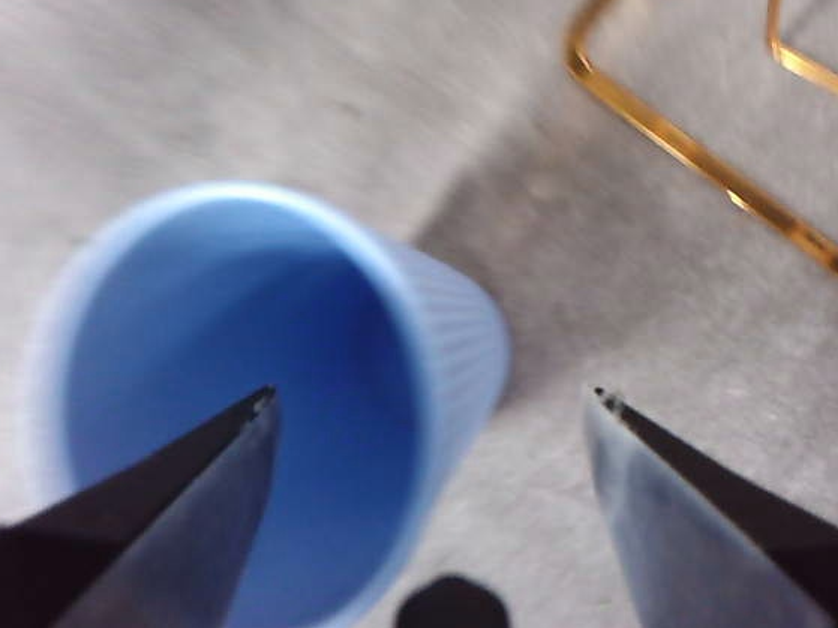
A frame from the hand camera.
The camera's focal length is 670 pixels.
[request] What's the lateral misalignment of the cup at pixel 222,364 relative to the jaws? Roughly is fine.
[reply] Should be 6cm left.
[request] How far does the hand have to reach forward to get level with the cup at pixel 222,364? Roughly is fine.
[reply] 4cm or so.
